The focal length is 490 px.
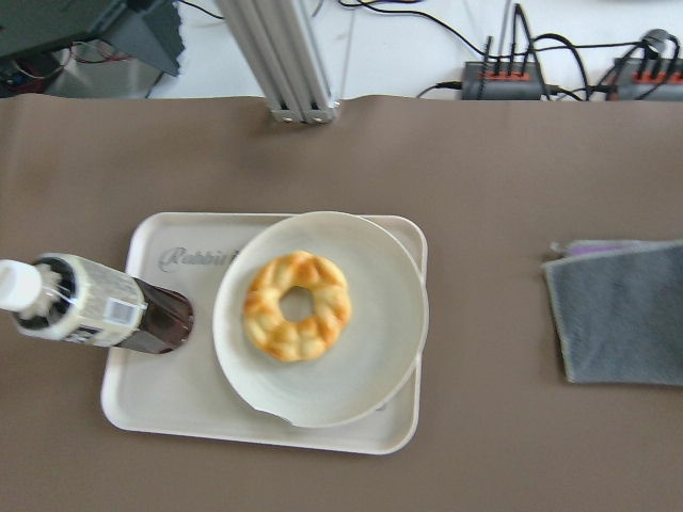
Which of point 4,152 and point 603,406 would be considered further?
point 4,152

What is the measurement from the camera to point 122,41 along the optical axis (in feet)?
1.965

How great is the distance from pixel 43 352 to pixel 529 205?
1.733 ft

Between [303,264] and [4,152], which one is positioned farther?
[4,152]

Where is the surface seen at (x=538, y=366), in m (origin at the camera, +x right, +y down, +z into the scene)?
(0.174, 0.100, 0.439)

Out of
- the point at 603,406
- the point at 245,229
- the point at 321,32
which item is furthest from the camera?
the point at 321,32

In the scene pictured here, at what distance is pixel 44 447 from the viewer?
1.646ft

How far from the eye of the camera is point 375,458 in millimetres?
443

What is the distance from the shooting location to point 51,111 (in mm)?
606

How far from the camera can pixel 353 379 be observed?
17.99 inches

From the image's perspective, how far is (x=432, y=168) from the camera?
0.503m

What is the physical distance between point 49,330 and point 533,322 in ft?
1.294

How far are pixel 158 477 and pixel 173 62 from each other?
1.711ft

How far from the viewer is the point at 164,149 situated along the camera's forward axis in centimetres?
56.7

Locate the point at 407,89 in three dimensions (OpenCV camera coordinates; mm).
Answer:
(84, -216, 643)

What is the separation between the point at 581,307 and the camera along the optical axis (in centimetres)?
44.2

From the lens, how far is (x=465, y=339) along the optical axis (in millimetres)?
454

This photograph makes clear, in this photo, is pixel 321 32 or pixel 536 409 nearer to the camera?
pixel 536 409

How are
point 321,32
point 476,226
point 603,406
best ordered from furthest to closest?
point 321,32 > point 476,226 > point 603,406

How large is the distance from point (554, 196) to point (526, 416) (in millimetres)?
207

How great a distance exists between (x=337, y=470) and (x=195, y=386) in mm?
161

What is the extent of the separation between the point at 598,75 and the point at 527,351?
14.23 inches

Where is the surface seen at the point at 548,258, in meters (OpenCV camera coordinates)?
(0.192, 0.004, 0.461)
